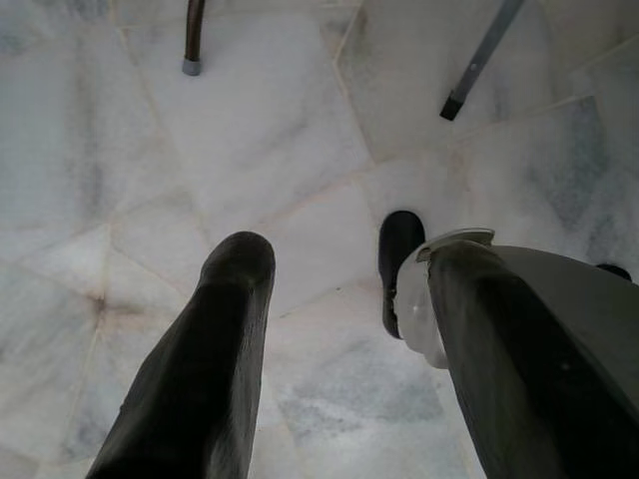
shallower of the surface at x=347, y=397 and the rail stand at x=478, y=60: The rail stand at x=478, y=60.
measured depth of the tabletop leg at x=190, y=41: 56.3 centimetres.
camera range to the surface at x=412, y=382: 63.4 centimetres.
